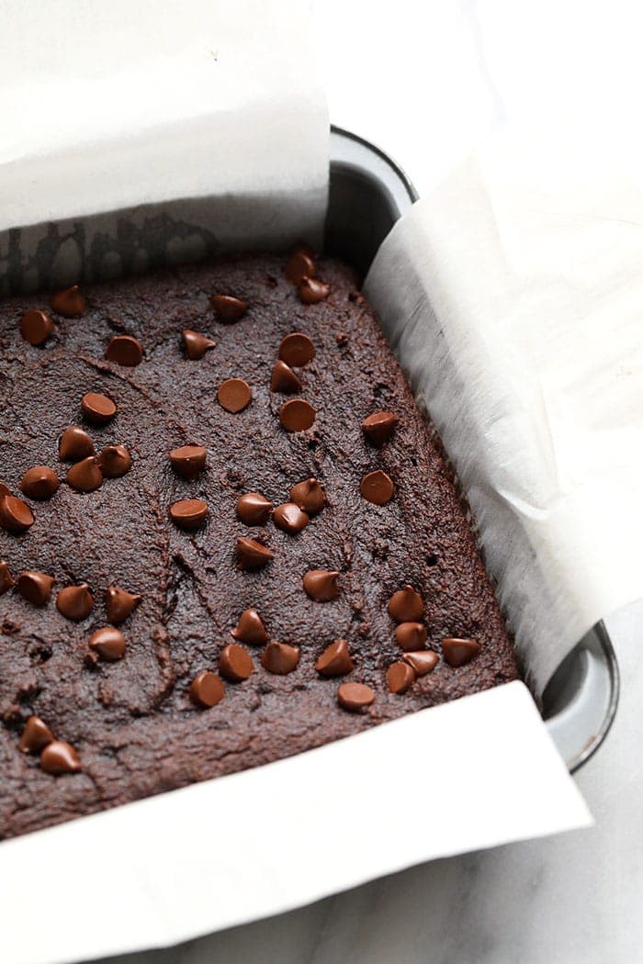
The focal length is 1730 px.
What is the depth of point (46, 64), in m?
0.442
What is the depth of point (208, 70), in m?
0.448
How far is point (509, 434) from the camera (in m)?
0.420
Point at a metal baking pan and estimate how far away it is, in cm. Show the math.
Pixel: (358, 243)
Opposite edges: (334, 128), (600, 745)
Apparent size = sqrt((600 - 334)**2 + (745 - 128)**2) = 672 px
Actual size ~ 17.5 cm
Depth = focal length * actual size / apparent size = 1730 * 17.5 / 672 = 45.1 cm
